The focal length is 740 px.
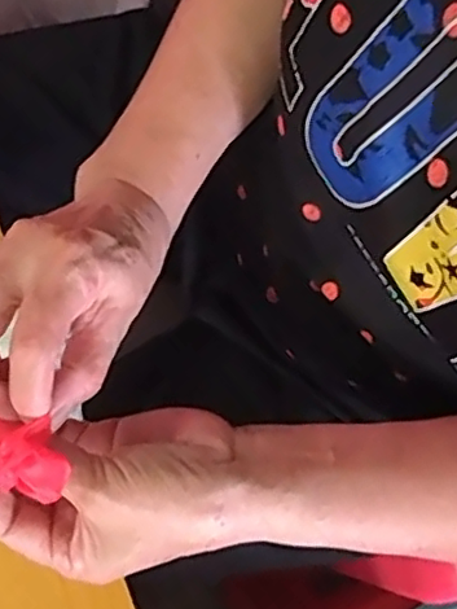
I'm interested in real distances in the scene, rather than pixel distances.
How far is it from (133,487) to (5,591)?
0.14m

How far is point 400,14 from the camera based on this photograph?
253 mm

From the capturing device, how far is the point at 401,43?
0.26 meters

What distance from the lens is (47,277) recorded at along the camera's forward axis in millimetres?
293

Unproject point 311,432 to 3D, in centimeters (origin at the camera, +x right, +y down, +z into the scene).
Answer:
(3.8, 5.9, 34.5)

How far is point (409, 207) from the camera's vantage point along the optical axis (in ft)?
0.91

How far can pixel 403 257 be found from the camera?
0.955 ft

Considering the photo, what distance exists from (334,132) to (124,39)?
273mm

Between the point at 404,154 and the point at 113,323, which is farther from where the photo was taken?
the point at 113,323

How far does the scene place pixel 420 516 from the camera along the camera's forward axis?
0.32 meters

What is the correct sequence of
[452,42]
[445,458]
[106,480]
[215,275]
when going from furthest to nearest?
[215,275] → [445,458] → [106,480] → [452,42]

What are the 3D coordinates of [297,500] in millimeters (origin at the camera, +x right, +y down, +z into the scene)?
(28, 83, 311)

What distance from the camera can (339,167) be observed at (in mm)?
299

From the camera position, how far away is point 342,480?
0.32 m

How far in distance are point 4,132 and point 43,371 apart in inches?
10.29

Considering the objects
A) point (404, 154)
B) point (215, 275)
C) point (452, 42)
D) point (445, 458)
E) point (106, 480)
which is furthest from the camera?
point (215, 275)

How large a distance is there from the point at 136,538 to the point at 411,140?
0.19m

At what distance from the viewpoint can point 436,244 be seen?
0.27 meters

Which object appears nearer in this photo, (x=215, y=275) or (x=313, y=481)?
(x=313, y=481)

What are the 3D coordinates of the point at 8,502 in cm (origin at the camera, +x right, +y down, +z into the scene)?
(-9.8, 8.8, 31.8)

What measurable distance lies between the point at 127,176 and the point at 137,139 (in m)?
0.02

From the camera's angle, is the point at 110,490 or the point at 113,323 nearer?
the point at 110,490

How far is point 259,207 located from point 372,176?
0.14m
